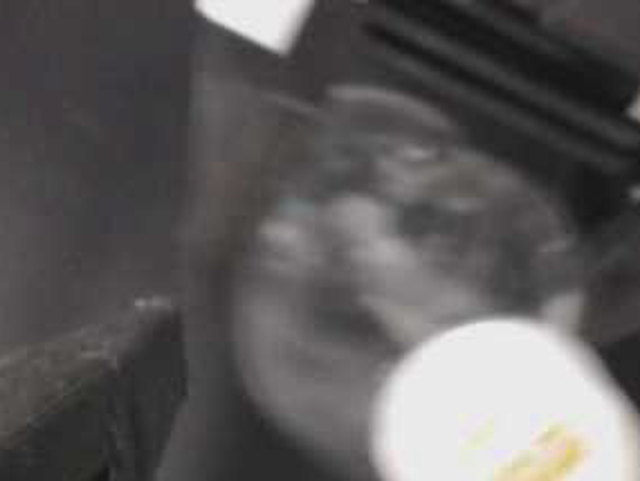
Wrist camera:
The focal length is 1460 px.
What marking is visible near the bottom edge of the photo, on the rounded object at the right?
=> There is a blurry yellow or gold marking on its surface.
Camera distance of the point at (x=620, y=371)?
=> 40.5 cm
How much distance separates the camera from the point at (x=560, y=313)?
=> 30.4 cm
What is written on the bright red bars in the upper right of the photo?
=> The bars are black, not red, and no writing is visible on them.
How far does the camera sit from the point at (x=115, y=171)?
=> 38.5 cm
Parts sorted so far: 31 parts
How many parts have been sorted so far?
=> 31 parts
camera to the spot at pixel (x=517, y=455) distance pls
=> 19.2 cm
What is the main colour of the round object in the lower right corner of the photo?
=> White
